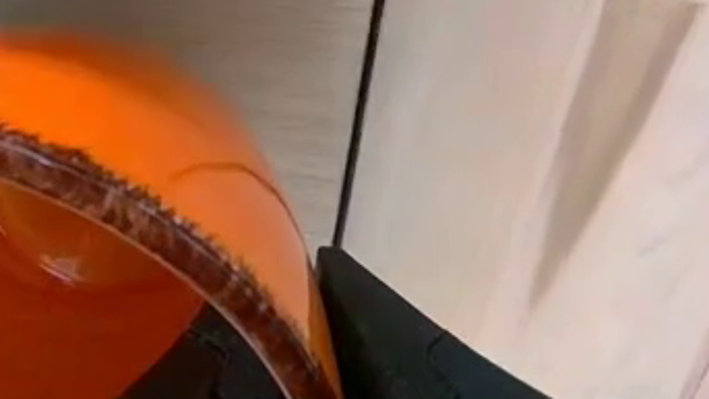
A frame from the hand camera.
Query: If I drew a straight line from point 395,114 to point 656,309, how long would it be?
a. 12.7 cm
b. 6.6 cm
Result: a
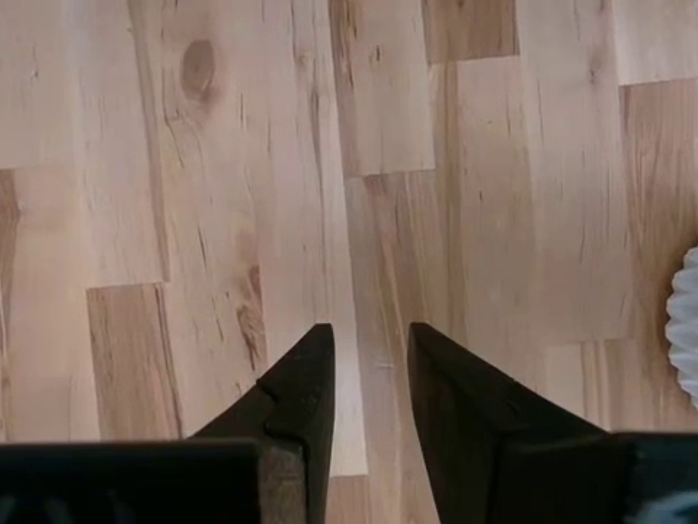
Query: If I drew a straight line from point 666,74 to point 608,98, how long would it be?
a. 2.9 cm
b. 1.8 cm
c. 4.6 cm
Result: a
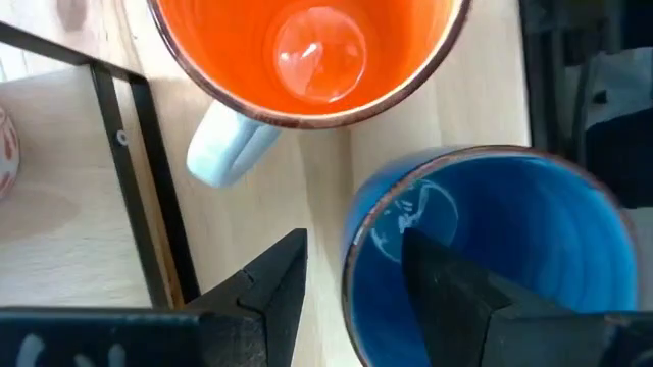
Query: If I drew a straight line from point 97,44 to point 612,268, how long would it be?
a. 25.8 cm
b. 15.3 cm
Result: a
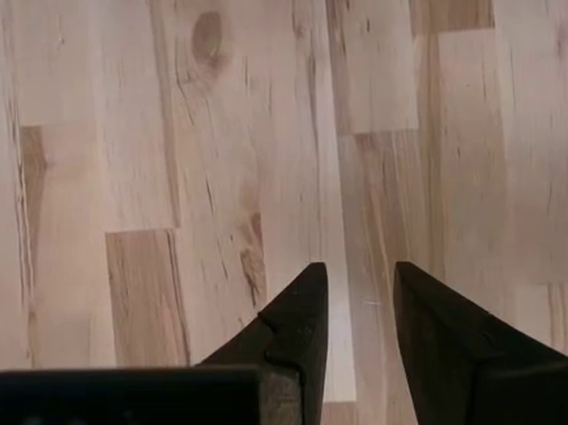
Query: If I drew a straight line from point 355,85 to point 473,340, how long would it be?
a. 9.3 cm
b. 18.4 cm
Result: b
